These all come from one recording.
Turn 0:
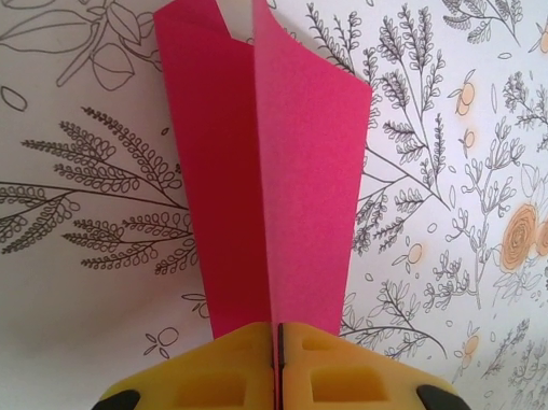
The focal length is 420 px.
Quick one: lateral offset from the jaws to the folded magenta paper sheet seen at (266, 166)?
0.1 in to the left.
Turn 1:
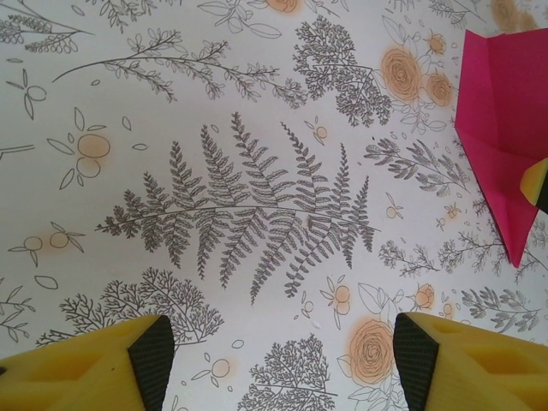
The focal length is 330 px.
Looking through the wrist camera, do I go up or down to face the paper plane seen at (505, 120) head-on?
Up.
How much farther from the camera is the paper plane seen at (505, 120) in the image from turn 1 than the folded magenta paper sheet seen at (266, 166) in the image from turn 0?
6.8 in.
